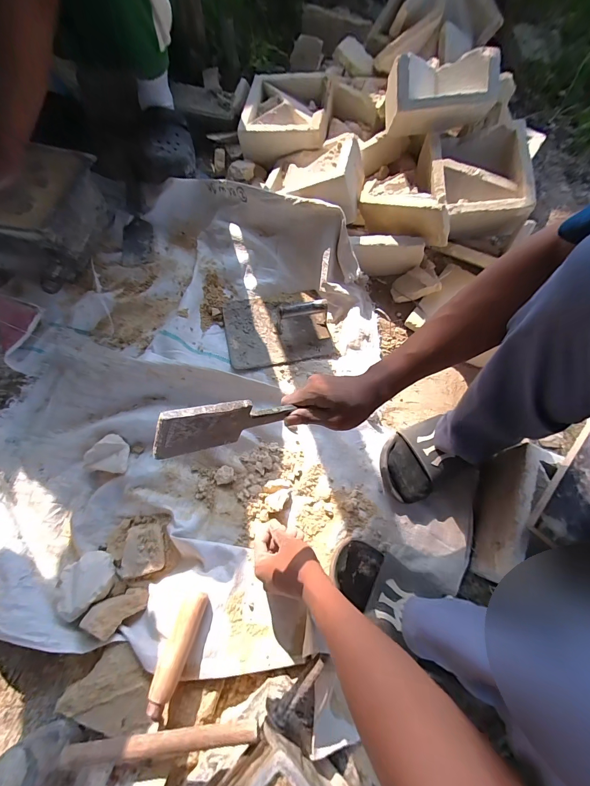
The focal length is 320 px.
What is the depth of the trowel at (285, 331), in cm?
65.1
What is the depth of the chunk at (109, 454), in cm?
55.2
